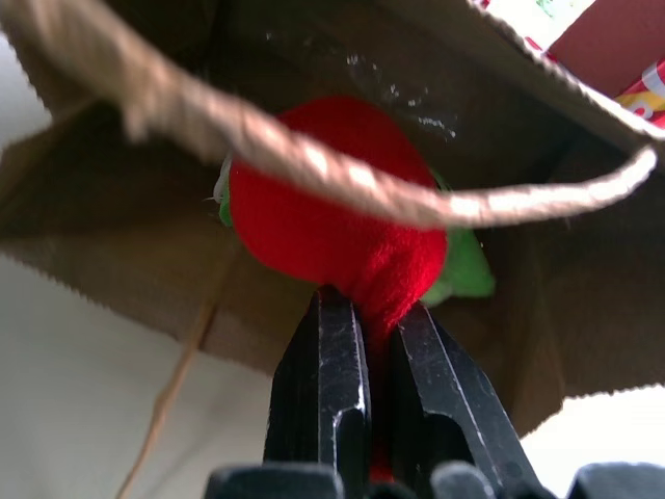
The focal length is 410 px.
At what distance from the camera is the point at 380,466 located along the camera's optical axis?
66mm

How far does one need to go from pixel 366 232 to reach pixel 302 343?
24 millimetres

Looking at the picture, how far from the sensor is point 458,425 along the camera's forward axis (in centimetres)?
5.6

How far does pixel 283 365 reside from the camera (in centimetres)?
6.6

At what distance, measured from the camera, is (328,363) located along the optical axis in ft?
0.202

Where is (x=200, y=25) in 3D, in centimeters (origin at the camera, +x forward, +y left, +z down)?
(18.0, 5.7, -10.0)

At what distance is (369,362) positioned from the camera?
0.233ft

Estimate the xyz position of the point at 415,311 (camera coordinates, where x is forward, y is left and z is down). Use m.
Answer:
(0.073, -0.016, 0.011)

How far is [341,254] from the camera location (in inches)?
3.08

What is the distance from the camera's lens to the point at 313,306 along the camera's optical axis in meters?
0.074

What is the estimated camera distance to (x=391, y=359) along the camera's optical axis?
7.0 centimetres

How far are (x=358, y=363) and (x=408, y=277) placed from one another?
0.020 meters

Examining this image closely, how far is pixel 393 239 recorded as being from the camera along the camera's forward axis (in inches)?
2.97

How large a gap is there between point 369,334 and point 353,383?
0.014m

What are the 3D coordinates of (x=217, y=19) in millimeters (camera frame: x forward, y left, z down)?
(188, 51, -107)
